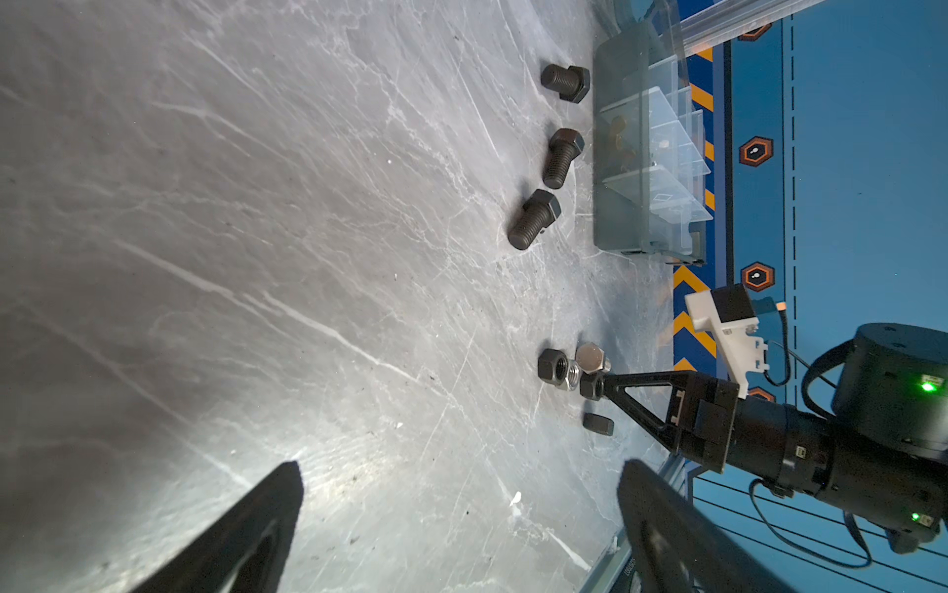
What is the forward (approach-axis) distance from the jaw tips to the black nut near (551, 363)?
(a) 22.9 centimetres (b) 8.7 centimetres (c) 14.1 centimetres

(c) 14.1 centimetres

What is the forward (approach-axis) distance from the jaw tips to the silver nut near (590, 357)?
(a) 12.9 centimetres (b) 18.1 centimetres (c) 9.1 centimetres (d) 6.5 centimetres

(b) 18.1 centimetres

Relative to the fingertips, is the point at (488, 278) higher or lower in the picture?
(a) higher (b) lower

(a) higher

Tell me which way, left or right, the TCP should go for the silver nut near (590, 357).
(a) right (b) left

(a) right

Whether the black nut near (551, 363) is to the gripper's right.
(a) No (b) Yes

(b) Yes

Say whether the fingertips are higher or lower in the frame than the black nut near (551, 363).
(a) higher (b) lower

(b) lower

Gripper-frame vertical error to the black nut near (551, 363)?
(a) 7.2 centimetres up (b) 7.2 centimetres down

(b) 7.2 centimetres down

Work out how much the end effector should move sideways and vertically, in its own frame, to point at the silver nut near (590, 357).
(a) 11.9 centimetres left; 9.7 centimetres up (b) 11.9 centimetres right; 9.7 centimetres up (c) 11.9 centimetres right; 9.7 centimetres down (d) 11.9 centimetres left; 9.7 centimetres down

(c) 11.9 centimetres right; 9.7 centimetres down

